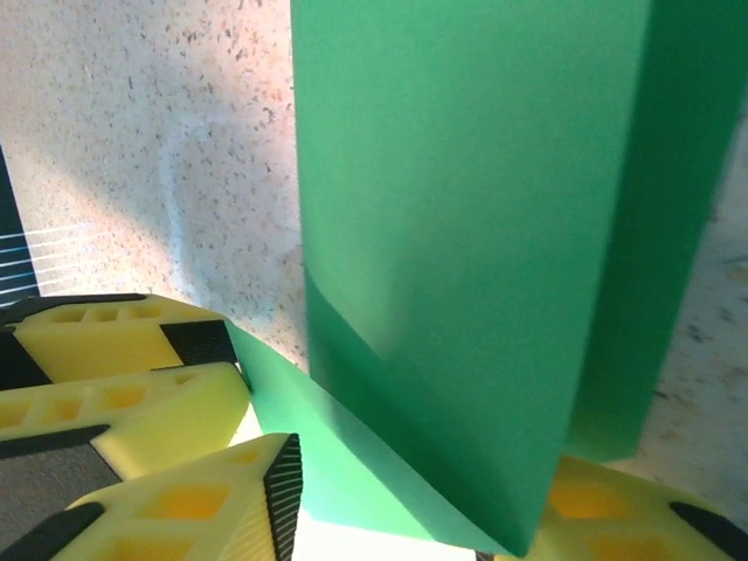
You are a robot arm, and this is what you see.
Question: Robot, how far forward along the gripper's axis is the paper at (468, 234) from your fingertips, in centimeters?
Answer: 1.1 cm from the fingertips.

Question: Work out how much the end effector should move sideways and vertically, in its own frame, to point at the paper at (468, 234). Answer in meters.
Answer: The in-plane displacement from the gripper axis to the paper at (468, 234) amounts to 0.015 m to the right and 0.044 m up.

